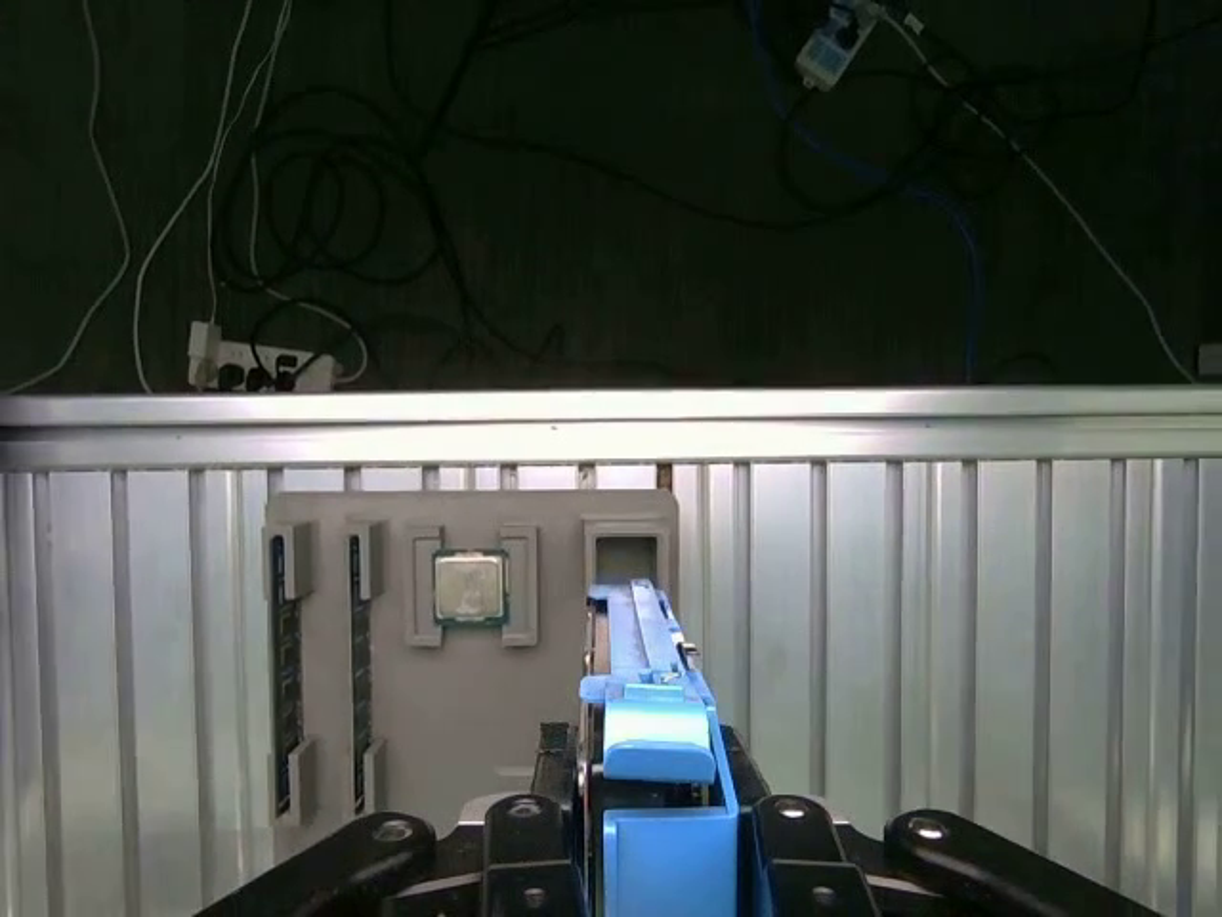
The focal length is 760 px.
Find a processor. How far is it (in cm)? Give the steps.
Position in the image: (470, 587)
Edge pixels: (432, 587), (508, 587)
Span in the image = 508 - 432 = 76 px
True span ≈ 3.7 cm
Distance from the camera = focal length * true span / span in the image = 760 * 3.7 / 76 = 37.0 cm
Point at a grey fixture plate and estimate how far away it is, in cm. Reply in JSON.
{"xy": [459, 707], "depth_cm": 38.3}
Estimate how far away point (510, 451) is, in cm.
38.8
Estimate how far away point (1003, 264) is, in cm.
124.0
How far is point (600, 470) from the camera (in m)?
0.390
